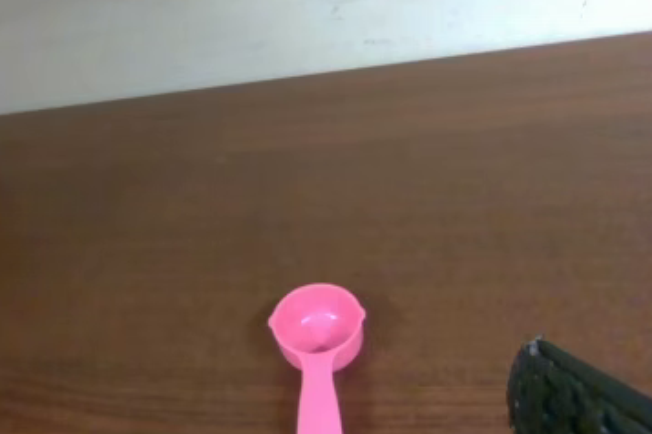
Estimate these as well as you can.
What is the lateral distance, with direction, from the gripper tips to the pink scoop?
A: 4.0 cm to the right B: 4.0 cm to the left
A
How far into the scene is the pink scoop, counting from the camera?
A: 54.1 cm B: 93.2 cm C: 160.6 cm D: 31.4 cm
D
